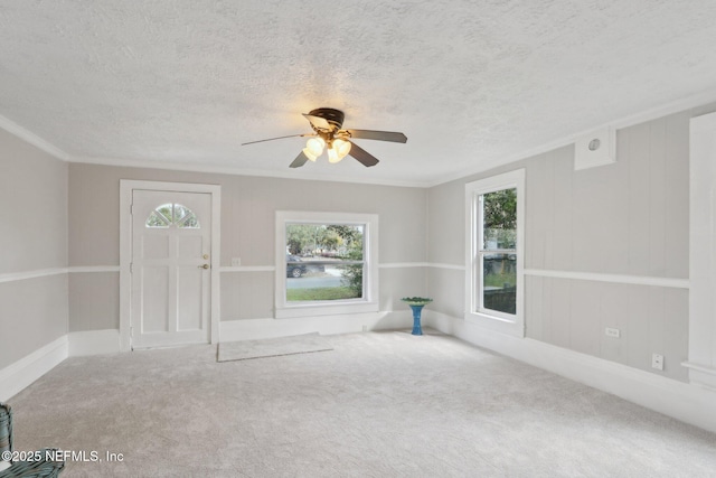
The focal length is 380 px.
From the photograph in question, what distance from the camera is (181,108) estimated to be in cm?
289

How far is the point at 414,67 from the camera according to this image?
222 centimetres

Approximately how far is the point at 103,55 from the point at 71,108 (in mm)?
1130

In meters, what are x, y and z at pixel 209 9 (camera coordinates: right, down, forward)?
(-0.66, -1.02, 1.67)

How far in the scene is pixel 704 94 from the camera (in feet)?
8.57

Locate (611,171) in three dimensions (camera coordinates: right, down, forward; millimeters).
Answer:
(2238, -593, 3318)

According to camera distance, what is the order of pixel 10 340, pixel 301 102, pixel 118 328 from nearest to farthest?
pixel 301 102 < pixel 10 340 < pixel 118 328

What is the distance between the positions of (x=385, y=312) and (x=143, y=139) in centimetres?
398

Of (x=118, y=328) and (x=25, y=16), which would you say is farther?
(x=118, y=328)

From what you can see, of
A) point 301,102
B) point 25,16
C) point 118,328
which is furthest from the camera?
point 118,328

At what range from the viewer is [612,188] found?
3303 millimetres

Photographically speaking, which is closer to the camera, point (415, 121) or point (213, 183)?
point (415, 121)

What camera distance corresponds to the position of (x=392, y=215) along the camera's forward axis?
5965 millimetres

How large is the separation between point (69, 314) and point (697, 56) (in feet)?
20.0

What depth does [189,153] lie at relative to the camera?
431 cm

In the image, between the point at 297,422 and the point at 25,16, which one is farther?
the point at 297,422

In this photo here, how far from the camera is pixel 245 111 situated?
116 inches

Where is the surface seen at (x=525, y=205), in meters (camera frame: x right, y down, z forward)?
(1.88, -0.38, 4.22)

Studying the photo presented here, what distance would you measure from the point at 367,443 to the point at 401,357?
1.95m

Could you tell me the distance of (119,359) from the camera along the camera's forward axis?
4.26 metres

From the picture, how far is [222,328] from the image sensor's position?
4988 millimetres

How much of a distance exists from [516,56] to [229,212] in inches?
158

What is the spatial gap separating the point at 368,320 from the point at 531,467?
3660mm
